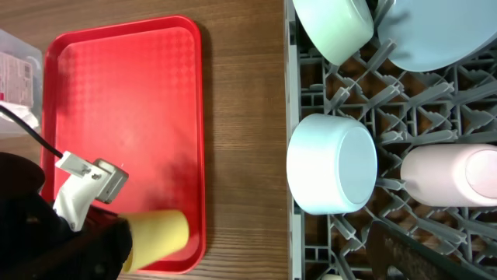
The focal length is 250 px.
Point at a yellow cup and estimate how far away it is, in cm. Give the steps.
Position in the image: (159, 229)
Edge pixels: (151, 212), (156, 260)
Apparent span = sqrt((156 - 151)^2 + (260 - 212)^2) = 48 px
Real span ≈ 6.0 cm
Depth = focal length * real span / apparent span = 250 * 6.0 / 48 = 31.2 cm
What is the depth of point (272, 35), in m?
0.40
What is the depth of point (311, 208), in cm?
26.5
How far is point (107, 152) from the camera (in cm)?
42.8
